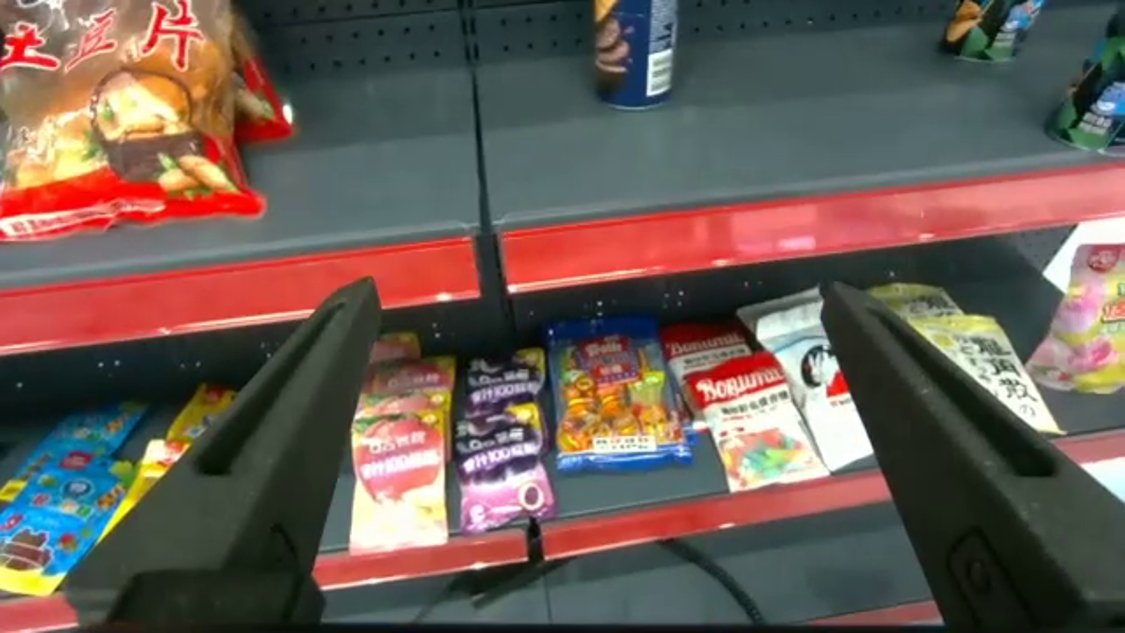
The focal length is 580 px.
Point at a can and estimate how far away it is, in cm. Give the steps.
Pixel: (638, 85)
Endpoints: (596, 54), (672, 54)
Apparent size = 672 − 596 = 76 px
Real size ≈ 6.1 cm
Depth = focal length × real size / apparent size = 580 × 6.1 / 76 = 46.6 cm
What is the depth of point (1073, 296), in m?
0.703
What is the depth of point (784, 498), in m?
0.689
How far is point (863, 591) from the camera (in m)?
0.977
